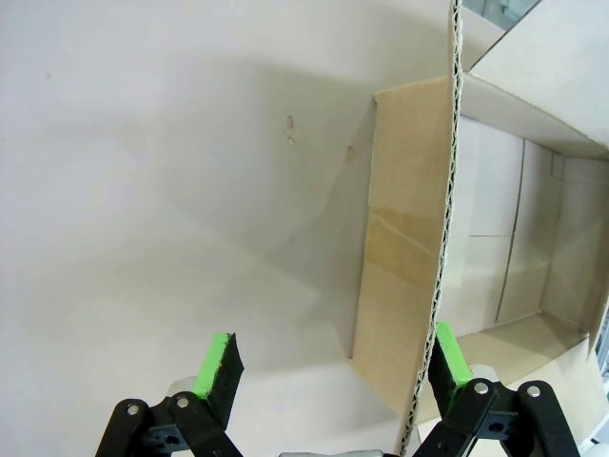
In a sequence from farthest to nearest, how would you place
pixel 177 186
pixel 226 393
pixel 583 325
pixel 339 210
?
1. pixel 583 325
2. pixel 339 210
3. pixel 177 186
4. pixel 226 393

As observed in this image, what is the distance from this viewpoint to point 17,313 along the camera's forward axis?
20.4cm

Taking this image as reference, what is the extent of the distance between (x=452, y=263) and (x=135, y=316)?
0.31 meters

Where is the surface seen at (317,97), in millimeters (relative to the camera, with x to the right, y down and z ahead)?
(10, -110, 264)

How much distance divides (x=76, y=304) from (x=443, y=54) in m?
0.41

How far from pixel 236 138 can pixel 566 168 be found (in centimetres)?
47.4

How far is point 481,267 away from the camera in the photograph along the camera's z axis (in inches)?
14.65

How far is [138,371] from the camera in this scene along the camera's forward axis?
25.1 cm

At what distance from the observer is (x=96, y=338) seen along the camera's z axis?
0.23 m

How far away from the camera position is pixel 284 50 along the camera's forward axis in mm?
247

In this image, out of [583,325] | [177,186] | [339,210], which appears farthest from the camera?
[583,325]

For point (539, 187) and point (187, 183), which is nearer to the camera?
point (187, 183)

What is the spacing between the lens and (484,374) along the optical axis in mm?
99

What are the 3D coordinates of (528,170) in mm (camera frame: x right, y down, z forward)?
(292, -82, 380)

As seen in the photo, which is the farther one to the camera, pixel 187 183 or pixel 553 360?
pixel 553 360

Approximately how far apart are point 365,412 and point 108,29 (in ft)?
1.45

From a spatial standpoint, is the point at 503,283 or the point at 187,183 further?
the point at 503,283

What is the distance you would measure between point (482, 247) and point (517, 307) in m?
0.14

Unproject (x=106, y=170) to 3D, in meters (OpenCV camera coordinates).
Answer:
(-0.142, -0.045, 0.217)

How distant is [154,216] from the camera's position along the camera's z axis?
0.776 ft

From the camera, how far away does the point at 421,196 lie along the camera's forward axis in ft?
0.73

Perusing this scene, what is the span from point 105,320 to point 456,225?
1.124ft

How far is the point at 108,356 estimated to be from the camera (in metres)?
0.24
